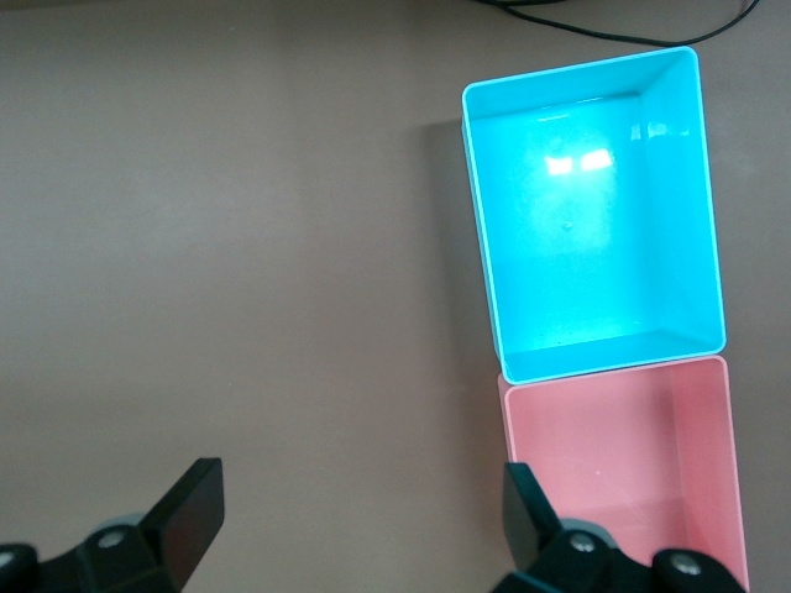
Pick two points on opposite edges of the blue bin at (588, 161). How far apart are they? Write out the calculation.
Actual size: about 32.7 cm
Opposite edges: (575, 65), (620, 366)
Size in the image = sqrt((620 - 575)^2 + (366 - 65)^2) = 304 px
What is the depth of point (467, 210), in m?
0.600
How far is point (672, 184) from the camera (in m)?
0.553
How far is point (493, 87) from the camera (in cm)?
50.5
